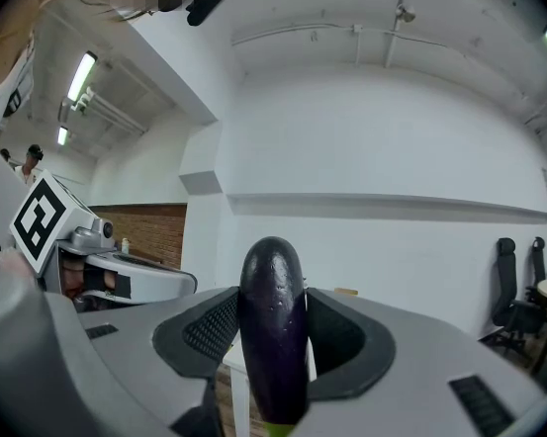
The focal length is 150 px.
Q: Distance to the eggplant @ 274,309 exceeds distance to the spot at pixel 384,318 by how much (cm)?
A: 3.8 cm.
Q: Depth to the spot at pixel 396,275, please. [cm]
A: 92.8 cm.
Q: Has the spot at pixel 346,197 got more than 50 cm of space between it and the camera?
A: Yes.
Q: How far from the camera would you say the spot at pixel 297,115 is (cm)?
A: 120.7 cm.
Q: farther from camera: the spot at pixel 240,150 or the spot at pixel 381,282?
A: The spot at pixel 240,150.
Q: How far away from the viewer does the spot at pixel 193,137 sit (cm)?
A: 128.9 cm.
